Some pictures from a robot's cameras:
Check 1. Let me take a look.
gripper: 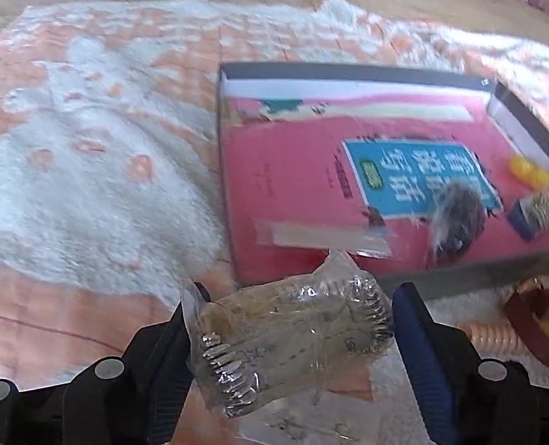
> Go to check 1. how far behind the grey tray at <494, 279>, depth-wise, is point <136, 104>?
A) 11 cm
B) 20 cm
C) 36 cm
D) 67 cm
A
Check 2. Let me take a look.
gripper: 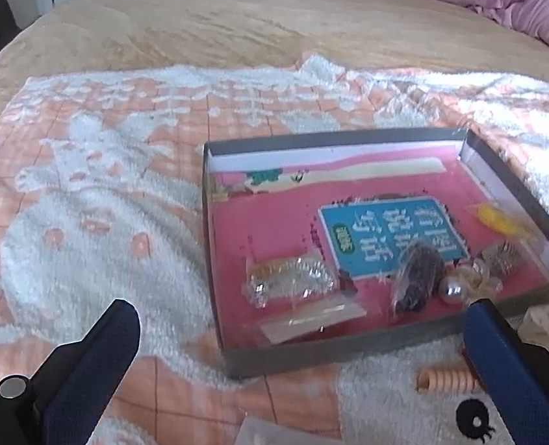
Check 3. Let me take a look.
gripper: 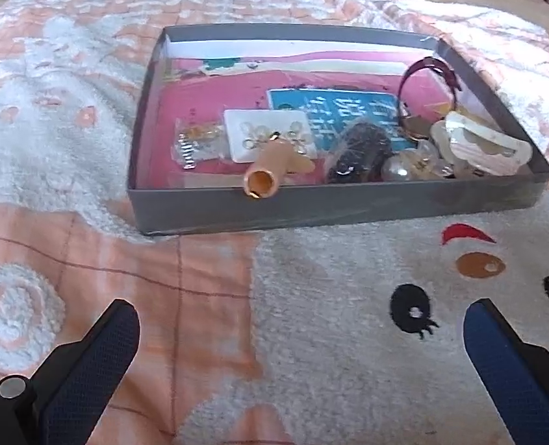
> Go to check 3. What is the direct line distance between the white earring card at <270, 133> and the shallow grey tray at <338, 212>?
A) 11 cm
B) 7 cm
B
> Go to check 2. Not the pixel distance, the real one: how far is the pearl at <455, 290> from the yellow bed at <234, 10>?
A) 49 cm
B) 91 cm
B
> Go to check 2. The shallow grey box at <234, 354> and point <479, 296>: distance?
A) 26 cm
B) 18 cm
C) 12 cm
B
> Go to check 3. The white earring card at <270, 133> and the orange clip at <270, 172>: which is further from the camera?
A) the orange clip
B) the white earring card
B
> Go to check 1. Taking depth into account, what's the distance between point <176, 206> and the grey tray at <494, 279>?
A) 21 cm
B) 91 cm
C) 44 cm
A
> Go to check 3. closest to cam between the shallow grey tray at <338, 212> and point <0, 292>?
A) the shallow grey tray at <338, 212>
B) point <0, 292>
B
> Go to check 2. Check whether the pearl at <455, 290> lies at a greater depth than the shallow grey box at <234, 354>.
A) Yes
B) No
A
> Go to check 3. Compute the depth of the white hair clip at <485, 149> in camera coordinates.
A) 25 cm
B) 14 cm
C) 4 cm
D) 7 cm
A
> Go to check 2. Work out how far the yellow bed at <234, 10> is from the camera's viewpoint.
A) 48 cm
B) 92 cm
B
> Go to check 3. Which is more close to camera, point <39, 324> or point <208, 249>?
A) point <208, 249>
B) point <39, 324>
B
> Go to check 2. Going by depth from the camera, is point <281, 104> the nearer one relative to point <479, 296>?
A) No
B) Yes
A
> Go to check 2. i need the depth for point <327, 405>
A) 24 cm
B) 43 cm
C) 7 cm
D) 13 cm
A
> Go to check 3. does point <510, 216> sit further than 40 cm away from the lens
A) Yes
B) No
B
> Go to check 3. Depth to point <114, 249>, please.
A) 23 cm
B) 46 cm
A
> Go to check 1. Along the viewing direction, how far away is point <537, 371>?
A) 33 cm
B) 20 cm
B
